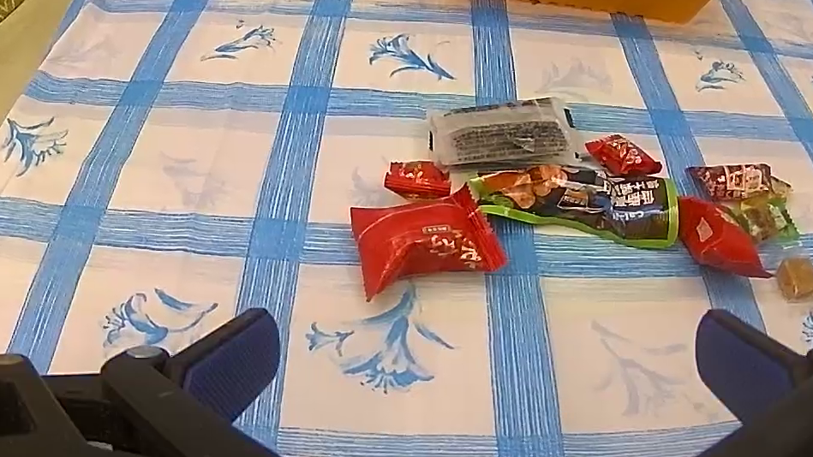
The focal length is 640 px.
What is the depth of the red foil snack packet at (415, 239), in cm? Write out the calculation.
Real span ≈ 6.5 cm
Edges: (359, 253), (489, 223)
Span in pixels = √((489 - 359)² + (253 - 223)²) = 133 px
Depth = focal length × real span / span in pixels = 640 × 6.5 / 133 = 31.3 cm
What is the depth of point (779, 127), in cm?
43.2
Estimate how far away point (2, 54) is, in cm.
89.3
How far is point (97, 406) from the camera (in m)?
0.079
